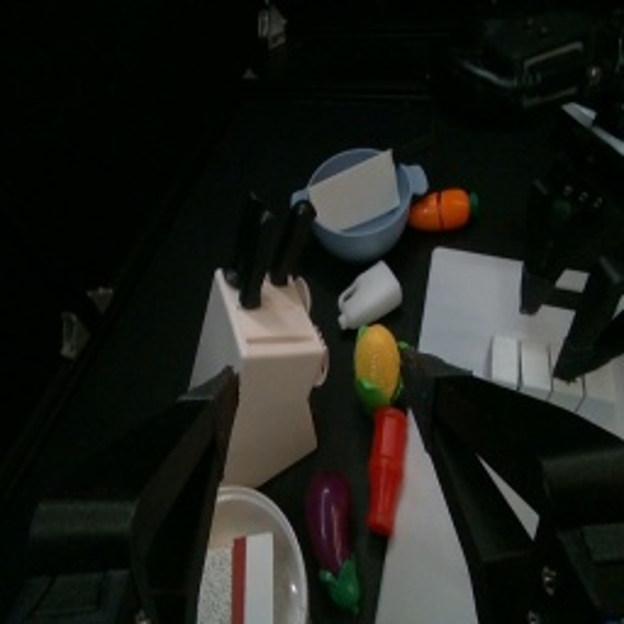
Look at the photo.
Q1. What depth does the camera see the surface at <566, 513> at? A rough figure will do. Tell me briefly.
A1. It's about 7cm away.

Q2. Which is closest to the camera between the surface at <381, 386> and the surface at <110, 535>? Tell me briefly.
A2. The surface at <110, 535>, I think.

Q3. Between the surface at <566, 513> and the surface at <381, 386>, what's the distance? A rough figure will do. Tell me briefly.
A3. Looks like 24cm.

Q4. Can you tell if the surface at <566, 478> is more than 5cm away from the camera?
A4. yes

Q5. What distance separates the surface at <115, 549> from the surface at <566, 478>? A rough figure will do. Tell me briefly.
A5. Straight line: 8cm.

